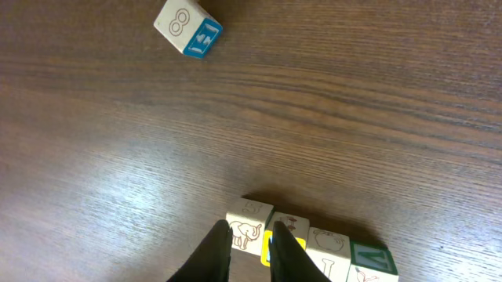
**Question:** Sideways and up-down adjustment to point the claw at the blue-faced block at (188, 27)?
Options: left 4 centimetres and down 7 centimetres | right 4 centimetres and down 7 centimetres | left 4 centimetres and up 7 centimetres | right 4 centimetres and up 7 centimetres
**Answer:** left 4 centimetres and up 7 centimetres

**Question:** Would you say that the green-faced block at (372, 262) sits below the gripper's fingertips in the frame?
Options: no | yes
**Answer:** yes

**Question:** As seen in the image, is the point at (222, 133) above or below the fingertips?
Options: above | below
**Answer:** above

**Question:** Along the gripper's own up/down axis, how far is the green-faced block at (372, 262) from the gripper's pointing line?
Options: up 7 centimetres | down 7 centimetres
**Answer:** down 7 centimetres

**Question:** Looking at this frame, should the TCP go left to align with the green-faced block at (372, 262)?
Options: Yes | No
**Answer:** No

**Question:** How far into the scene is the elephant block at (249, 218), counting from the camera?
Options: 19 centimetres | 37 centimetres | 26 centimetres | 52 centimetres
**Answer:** 19 centimetres

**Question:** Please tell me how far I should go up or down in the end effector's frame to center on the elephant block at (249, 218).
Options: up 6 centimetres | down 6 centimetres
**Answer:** down 6 centimetres

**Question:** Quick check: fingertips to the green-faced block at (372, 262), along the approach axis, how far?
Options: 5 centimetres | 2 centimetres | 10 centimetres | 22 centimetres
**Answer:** 5 centimetres

